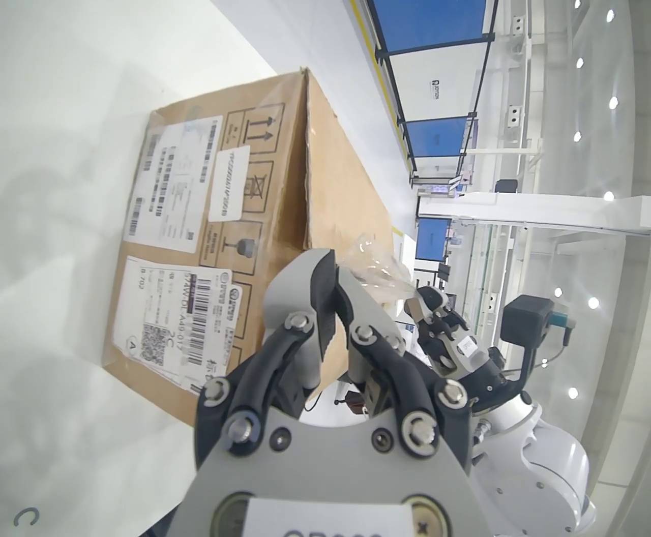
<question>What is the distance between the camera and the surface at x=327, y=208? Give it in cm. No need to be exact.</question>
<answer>16 cm, roughly.</answer>
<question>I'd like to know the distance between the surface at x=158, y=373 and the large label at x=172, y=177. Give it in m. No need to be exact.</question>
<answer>I'd say 0.15 m.</answer>
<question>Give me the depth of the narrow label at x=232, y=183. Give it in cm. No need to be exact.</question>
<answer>About 16 cm.</answer>
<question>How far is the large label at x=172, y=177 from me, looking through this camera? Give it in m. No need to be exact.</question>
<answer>It's roughly 0.18 m from the lens.</answer>
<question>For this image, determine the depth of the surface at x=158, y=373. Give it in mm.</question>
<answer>Somewhere near 166 mm.</answer>
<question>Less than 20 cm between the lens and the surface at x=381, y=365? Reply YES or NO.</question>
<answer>YES</answer>
